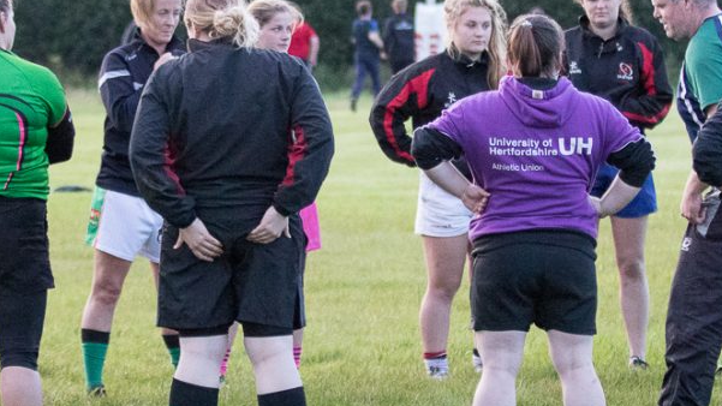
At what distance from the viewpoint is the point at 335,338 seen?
1871 centimetres

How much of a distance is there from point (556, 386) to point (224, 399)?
1679mm

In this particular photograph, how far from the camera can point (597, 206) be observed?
12.7 m

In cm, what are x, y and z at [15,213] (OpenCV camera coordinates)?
(-128, 4, 1214)

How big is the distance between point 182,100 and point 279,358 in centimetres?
101

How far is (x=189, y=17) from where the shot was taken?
12231 mm

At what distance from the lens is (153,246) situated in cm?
1578

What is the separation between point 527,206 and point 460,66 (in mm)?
3805

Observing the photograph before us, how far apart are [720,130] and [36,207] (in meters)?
2.57

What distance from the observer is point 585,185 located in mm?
12163

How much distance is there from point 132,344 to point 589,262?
663cm

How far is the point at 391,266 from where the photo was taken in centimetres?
2433

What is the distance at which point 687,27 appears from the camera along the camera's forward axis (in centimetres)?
1366

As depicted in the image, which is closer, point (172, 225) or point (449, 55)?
point (172, 225)

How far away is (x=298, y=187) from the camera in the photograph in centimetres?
1176

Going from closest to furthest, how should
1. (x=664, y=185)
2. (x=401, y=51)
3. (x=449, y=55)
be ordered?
1. (x=449, y=55)
2. (x=664, y=185)
3. (x=401, y=51)

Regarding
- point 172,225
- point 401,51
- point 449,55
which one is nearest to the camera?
point 172,225

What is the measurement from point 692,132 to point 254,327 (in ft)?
10.5

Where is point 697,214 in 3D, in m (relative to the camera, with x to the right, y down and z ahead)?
(1.39, 0.05, 13.62)

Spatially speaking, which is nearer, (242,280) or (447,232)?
(242,280)

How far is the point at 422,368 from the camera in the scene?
16964 mm

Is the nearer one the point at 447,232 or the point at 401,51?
the point at 447,232

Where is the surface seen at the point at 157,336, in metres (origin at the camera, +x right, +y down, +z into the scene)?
(-1.16, 0.77, 18.82)
